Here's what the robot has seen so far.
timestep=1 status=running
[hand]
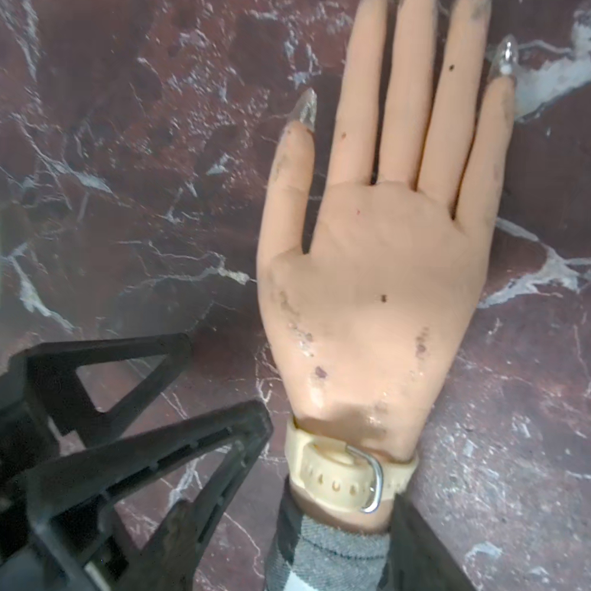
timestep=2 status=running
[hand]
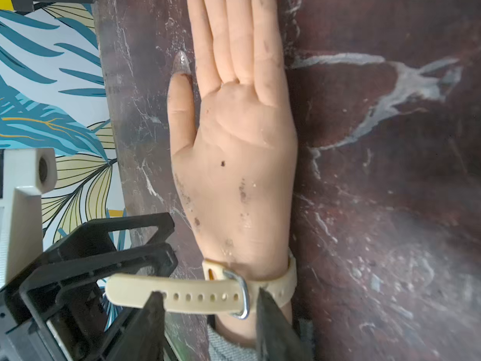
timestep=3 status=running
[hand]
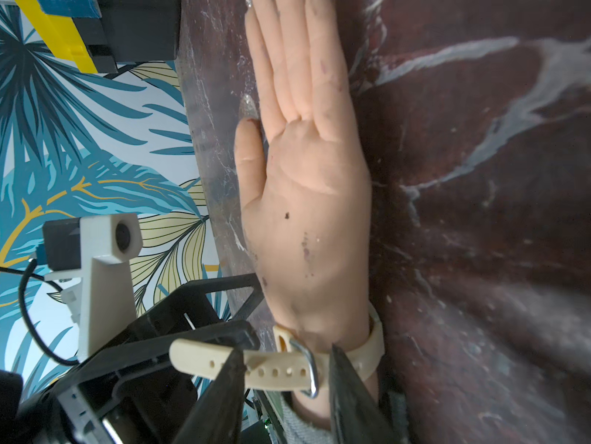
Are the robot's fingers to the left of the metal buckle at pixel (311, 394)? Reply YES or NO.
YES
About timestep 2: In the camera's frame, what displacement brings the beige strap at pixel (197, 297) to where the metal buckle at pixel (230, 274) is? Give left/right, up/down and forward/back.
right by 17 mm / up by 7 mm / forward by 7 mm
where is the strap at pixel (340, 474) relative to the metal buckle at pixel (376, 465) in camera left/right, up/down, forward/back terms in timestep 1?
left by 13 mm / down by 3 mm / back by 1 mm
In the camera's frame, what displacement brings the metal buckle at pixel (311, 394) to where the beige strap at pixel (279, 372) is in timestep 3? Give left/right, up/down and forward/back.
left by 13 mm / up by 8 mm / forward by 0 mm
